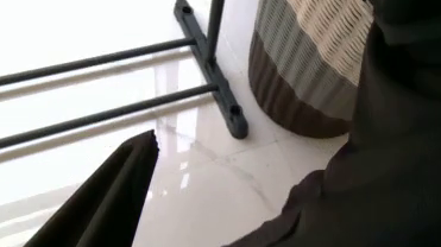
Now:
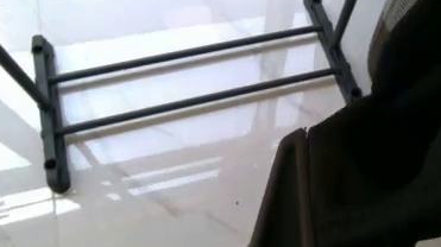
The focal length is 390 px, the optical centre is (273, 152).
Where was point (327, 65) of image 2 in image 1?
[203, 82]
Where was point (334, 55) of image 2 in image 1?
[210, 69]
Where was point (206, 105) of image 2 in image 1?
[54, 138]
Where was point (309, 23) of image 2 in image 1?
[181, 35]
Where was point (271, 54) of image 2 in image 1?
[137, 72]
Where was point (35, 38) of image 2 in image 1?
out of view
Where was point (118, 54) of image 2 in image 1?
out of view
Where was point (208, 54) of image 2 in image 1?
[57, 76]
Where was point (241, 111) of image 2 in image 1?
[102, 141]
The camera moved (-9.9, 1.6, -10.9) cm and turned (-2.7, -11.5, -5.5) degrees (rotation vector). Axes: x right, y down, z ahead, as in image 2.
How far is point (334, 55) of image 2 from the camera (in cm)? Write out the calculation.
In image 1: (210, 69)
Lens distortion: small
Without the rotation = (210, 69) rotated by (2.7, 11.5, 5.5) degrees = (298, 49)
Disparity in x = 298 - 334 = -36 px
Pixels from centre = 298 - 273 = 25 px
Depth = (focal length · move right - pixels from centre · move ahead) / disparity = (390 · (-9.9) - 25 · (-10.9)) / (-36) = (-3861 - (-272.5)) / (-36) = -3588.5 / (-36) = 99.7 cm
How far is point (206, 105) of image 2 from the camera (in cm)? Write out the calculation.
In image 1: (54, 138)
Lens distortion: small
Without the rotation = (54, 138) rotated by (2.7, 11.5, 5.5) degrees = (150, 106)
Disparity in x = 150 - 206 = -56 px
Pixels from centre = 150 - 273 = -123 px
Depth = (focal length · move right - pixels from centre · move ahead) / disparity = (390 · (-9.9) - (-123) · (-10.9)) / (-56) = (-3861 - 1340.7) / (-56) = -5201.7 / (-56) = 92.9 cm
